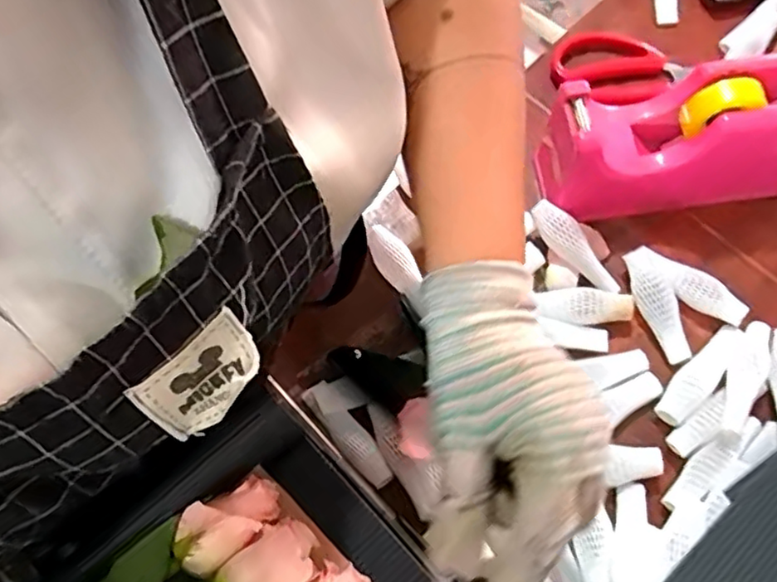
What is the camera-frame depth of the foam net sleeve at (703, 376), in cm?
46.2
